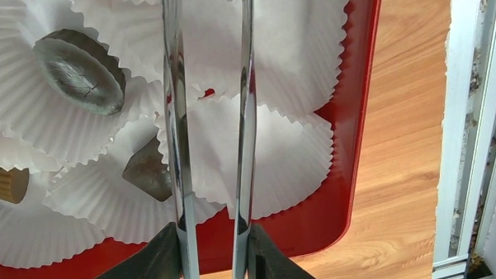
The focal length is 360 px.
Prompt: does the gripper need to shift right to line up with the red box at (304,229)
Response: yes

Prompt: Depth estimate for the red box at (304,229), please. In cm, please. Round it.
Response: 17

